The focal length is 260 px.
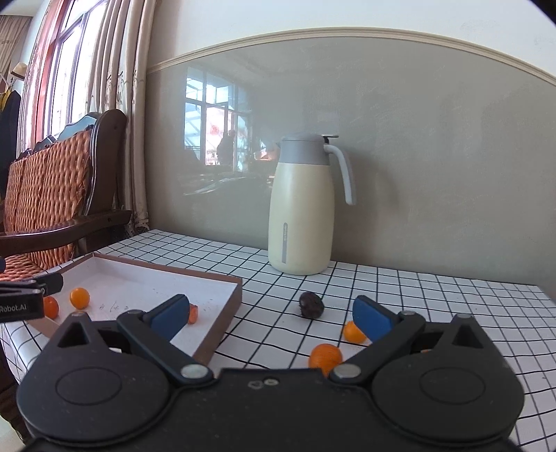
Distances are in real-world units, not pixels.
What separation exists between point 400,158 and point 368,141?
8.0 centimetres

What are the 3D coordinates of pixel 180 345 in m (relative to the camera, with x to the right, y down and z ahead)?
(-0.116, 0.139, 0.297)

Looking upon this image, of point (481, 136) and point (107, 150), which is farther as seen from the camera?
point (107, 150)

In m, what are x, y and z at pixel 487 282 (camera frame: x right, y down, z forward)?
(0.507, 0.108, 0.447)

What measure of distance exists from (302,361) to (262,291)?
0.185 metres

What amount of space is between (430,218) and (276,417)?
1.948ft

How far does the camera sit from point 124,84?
2.187 ft

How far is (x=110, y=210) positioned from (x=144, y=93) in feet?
1.318

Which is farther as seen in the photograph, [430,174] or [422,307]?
[430,174]

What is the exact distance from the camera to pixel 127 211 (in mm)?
752

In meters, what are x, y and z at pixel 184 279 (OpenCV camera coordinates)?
(-0.145, 0.071, 0.414)

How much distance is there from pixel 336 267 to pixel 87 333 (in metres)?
0.530

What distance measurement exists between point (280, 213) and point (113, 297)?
0.345 m

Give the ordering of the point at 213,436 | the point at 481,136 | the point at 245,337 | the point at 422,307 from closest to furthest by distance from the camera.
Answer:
the point at 213,436
the point at 245,337
the point at 422,307
the point at 481,136

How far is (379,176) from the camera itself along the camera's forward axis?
53.5 centimetres

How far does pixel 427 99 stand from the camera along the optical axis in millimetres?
445

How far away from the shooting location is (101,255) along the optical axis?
1.461ft

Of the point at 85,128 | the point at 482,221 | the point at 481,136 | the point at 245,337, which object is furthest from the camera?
the point at 85,128

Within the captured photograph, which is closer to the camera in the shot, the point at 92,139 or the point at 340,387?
the point at 340,387

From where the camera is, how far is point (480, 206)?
0.453 metres

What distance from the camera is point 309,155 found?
0.457 m

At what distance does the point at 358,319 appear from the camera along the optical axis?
0.411 feet

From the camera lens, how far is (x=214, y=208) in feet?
2.370
